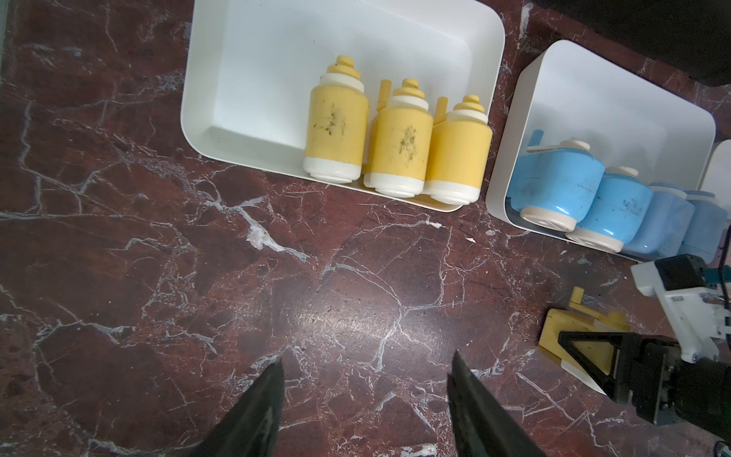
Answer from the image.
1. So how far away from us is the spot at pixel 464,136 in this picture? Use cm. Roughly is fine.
roughly 21 cm
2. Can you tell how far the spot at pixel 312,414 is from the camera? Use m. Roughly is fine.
roughly 0.31 m
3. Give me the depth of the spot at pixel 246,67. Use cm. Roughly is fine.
roughly 25 cm
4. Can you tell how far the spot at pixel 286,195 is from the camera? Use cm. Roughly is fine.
roughly 27 cm
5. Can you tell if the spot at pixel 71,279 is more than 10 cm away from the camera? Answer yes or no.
yes
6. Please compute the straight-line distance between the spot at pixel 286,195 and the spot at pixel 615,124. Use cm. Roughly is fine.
roughly 43 cm
